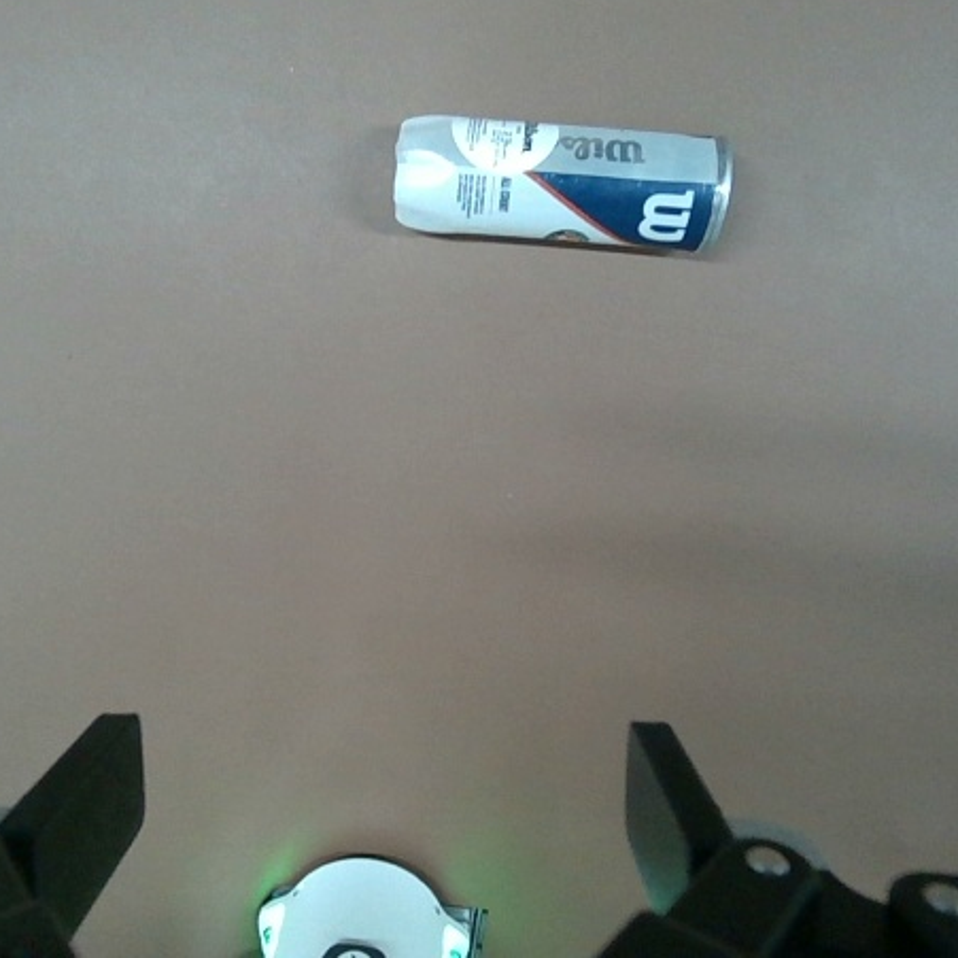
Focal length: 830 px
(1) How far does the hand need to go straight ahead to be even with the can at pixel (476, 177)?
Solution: 38.3 centimeters.
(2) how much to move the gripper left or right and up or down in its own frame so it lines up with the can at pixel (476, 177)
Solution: Right 3.5 centimeters, then up 20.9 centimeters.
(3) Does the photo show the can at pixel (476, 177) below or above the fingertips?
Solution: Above.
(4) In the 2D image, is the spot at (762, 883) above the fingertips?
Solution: No.
